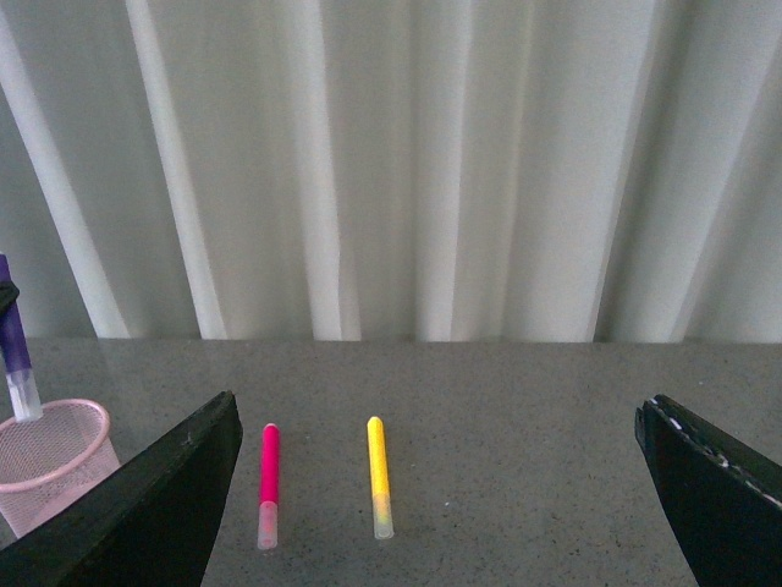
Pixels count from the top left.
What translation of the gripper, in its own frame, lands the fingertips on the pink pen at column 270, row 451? Left 12.3 cm, down 28.6 cm, forward 25.0 cm
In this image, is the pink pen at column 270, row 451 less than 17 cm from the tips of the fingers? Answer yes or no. No
